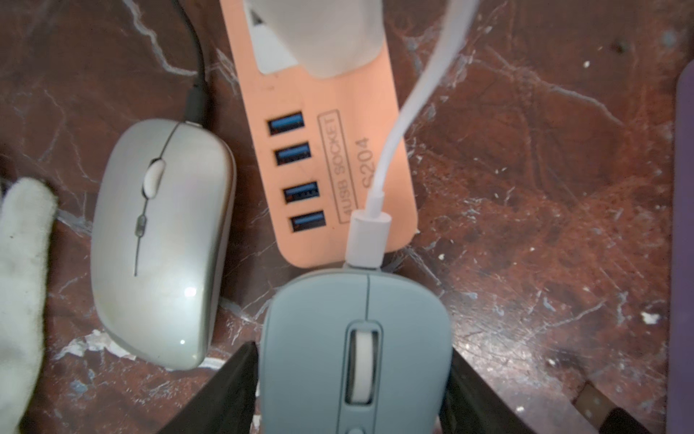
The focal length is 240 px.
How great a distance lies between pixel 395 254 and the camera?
0.367ft

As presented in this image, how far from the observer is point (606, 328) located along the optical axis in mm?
105

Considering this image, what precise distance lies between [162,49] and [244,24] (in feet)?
0.216

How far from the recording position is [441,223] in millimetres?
108

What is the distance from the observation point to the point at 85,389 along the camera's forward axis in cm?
14.4

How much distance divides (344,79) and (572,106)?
9.2 cm

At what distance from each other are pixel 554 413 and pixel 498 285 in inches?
2.48

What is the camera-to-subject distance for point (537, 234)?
4.07 inches

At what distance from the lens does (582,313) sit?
0.105 meters

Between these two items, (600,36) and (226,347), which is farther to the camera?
(226,347)

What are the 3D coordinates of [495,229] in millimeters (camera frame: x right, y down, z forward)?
(65, 6, 105)

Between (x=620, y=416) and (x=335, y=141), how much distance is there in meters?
0.146

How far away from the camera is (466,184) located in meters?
0.105

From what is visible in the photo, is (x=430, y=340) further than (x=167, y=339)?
No

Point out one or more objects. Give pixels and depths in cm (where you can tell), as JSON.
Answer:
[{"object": "white cable plug", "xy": [366, 236]}, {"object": "wireless mouse", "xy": [357, 356]}, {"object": "silver mouse", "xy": [162, 240], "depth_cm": 9.8}, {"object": "white glove", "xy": [22, 282]}, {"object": "orange power strip", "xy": [330, 169], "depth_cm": 8.0}]

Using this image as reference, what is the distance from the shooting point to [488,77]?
9.9cm

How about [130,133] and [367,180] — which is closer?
[367,180]

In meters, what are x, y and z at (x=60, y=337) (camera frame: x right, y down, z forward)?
(-0.165, 0.066, 0.141)
